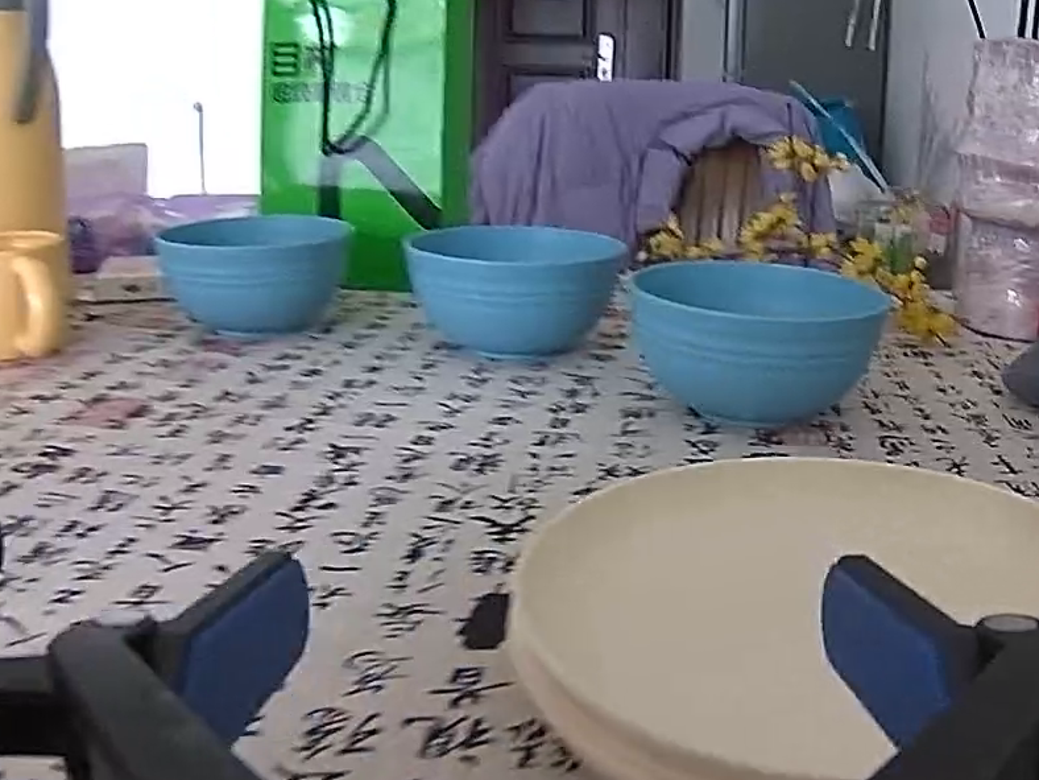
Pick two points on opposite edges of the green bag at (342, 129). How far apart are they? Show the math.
Actual size ≈ 18.1 cm
Opposite edges: (261, 127), (469, 133)
Apparent size = √((469 − 261)² + (133 − 127)²) = 208 px
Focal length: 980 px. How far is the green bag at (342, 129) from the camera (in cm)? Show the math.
Depth = focal length × actual size ÷ apparent size = 980 × 18.1 ÷ 208 = 85.3 cm
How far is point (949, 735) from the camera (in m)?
0.070
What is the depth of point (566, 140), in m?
1.439
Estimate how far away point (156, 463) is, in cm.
44.4
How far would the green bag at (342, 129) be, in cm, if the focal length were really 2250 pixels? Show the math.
Depth = focal length × actual size ÷ apparent size = 2250 × 18.1 ÷ 208 = 195.8 cm
